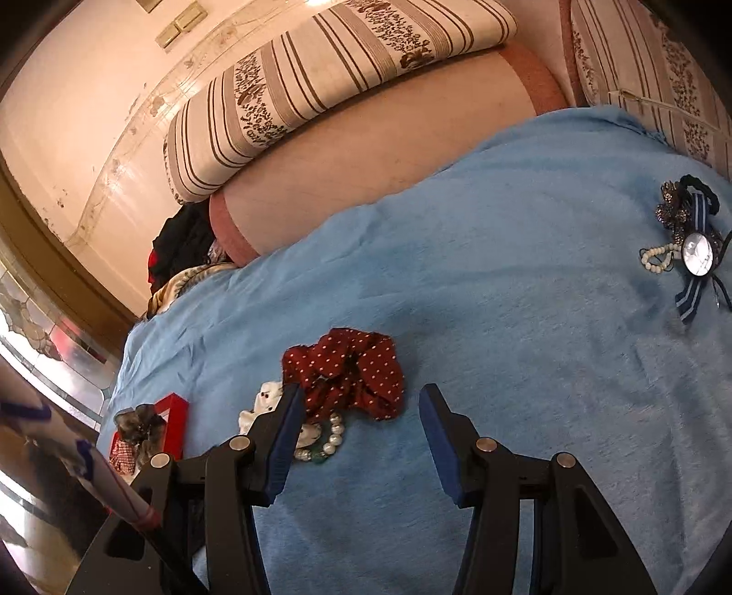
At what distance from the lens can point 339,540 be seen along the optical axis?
0.489ft

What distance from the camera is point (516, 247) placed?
0.225m

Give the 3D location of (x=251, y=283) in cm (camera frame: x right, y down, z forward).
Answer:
(-19.4, -5.8, 47.0)

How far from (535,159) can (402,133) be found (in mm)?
221

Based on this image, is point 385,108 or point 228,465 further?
point 385,108

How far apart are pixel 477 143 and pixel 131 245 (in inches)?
49.06

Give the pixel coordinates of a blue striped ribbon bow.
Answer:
(689, 298)

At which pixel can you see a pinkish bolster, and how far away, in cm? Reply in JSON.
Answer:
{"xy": [366, 151], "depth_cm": 42.0}

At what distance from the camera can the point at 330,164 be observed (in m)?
0.439

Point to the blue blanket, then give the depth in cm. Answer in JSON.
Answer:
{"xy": [481, 284], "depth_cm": 22.4}

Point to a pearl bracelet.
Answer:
(331, 441)

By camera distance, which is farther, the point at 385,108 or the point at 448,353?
the point at 385,108

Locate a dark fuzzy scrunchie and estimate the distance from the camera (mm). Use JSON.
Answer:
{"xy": [140, 426], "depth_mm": 287}

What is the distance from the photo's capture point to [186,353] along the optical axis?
0.425 metres

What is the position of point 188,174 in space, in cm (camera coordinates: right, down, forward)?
(-34.0, -27.9, 42.2)

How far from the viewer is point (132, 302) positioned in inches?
40.21

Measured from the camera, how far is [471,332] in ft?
0.668

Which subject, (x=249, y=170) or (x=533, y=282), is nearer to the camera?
(x=533, y=282)

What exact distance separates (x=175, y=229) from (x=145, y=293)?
2.148ft

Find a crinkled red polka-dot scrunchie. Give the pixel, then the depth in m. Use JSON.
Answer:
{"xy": [348, 371], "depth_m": 0.201}

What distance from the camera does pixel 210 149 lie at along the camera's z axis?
1.292 feet

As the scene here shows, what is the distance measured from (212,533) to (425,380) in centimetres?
17.9

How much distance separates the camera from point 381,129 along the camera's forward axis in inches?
15.56
